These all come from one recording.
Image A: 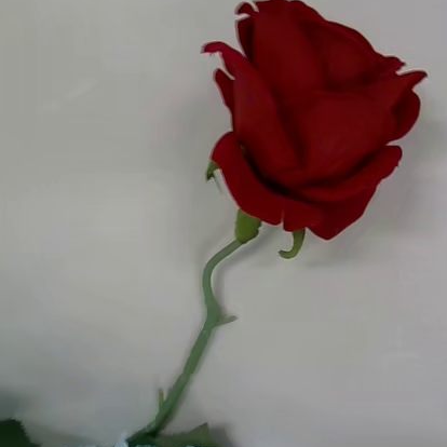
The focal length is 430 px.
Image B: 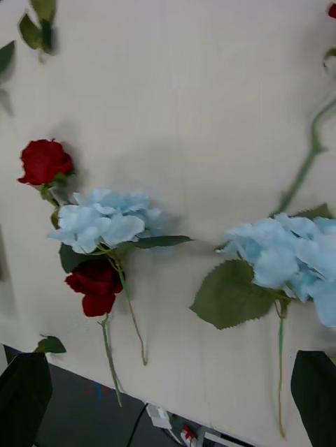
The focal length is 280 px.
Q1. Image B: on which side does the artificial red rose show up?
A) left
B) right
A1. A

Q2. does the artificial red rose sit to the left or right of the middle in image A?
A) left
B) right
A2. B

